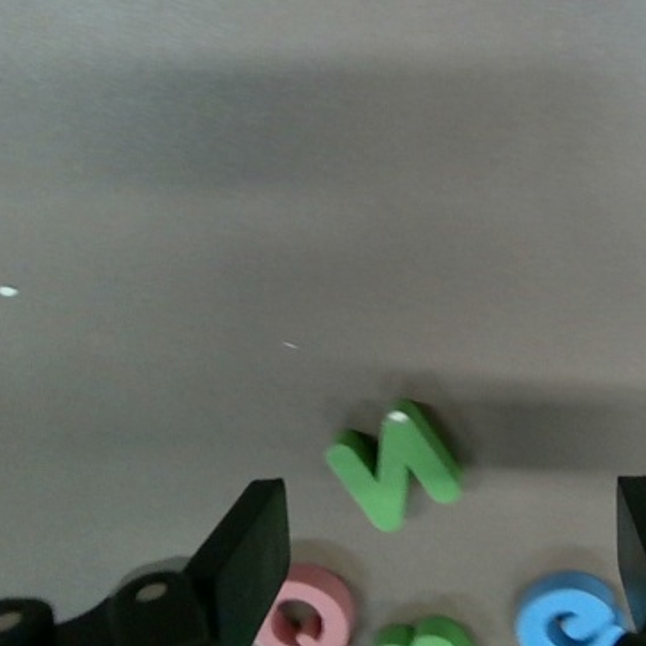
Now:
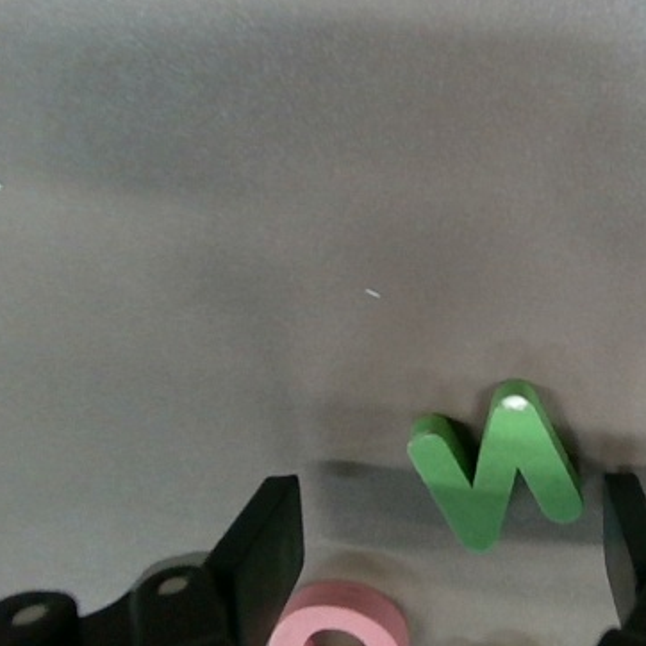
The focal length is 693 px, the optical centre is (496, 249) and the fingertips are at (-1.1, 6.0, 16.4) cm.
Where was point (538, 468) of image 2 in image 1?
[421, 464]
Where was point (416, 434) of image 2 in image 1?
[331, 445]
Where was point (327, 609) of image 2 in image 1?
[285, 583]
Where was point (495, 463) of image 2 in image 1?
[390, 462]
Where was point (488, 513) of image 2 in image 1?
[391, 500]
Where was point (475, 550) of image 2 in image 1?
[386, 529]
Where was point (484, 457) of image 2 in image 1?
[381, 459]
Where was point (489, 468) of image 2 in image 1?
[387, 467]
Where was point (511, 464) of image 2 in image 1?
[401, 463]
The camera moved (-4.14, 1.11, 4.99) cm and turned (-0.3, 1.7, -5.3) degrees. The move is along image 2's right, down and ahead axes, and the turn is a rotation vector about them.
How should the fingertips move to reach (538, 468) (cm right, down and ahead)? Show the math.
Match in image 1: (421, 464)
Lens distortion: small
Corrected for the turn = (421, 464) rotated by (0.3, -1.7, 5.3) degrees = (381, 452)
Parallax in x = 381 - 538 = -157 px
Pixels from centre = 381 - 496 = -115 px
Depth = (focal length * move right - pixels from centre * move ahead) / parallax = (693 * (-4.14) - (-115) * 4.99) / (-157) = (-2869.02 - (-573.85)) / (-157) = -2295.17 / (-157) = 14.6 cm
Right of the camera = (x - centre x) * depth / focal length = (538 - 496) * 14.6 / 693 = 0.9 cm
Down from the camera = (y - centre y) * depth / focal length = (468 - 249) * 14.6 / 693 = 4.6 cm
Offset = (right, down, depth) - fingertips = (0.9, 4.6, 14.6) - (-1.1, 6.0, 16.4) = (2.0, -1.4, -1.8) cm
Is that point where the fingertips would close? maybe
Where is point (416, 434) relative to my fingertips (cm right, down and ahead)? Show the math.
Match in image 1: (331, 445)
Lens distortion: small
Corrected for the turn = (331, 445) rotated by (0.3, -1.7, 5.3) degrees = (292, 426)
Parallax in x = 292 - 416 = -124 px
Pixels from centre = 292 - 496 = -204 px
Depth = (focal length * move right - pixels from centre * move ahead) / parallax = (693 * (-4.14) - (-204) * 4.99) / (-124) = (-2869.02 - (-1017.96)) / (-124) = -1851.06 / (-124) = 14.9 cm
Right of the camera = (x - centre x) * depth / focal length = (416 - 496) * 14.9 / 693 = -1.7 cm
Down from the camera = (y - centre y) * depth / focal length = (434 - 249) * 14.9 / 693 = 4.0 cm
Offset = (right, down, depth) - fingertips = (-1.7, 4.0, 14.9) - (-1.1, 6.0, 16.4) = (-0.6, -2.0, -1.5) cm
Is that point where the fingertips would close? no
